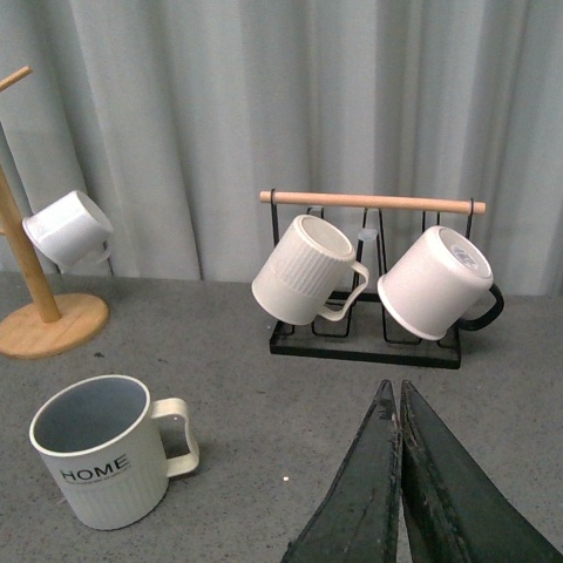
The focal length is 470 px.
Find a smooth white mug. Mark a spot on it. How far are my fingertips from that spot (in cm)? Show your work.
Where the fingertips would meet: at (382, 392), depth ≈ 10.0 cm
Smooth white mug: at (72, 225), depth ≈ 52.7 cm
Ahead = object depth - fingertip depth = 52.7 - 10.0 = 42.7 cm
Right of the fingertips ≈ -31.8 cm
Down from the fingertips ≈ -9.2 cm
Distance = √(ahead² + right² + down²) = √(42.7² + (-31.8)² + (-9.2)²) = 54.0 cm
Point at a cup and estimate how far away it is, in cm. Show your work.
Position in the image: (95, 434)
Edge pixels: (83, 381), (158, 503)
Span in the image = √((158 - 83)² + (503 - 381)²) = 143 px
Physical span ≈ 11.5 cm
Depth = focal length · physical span / span in the image = 470 · 11.5 / 143 = 37.8 cm
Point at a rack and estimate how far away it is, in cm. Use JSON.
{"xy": [56, 323], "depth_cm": 59.6}
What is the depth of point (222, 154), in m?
0.610
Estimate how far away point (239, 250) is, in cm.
68.3
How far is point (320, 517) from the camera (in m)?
0.063
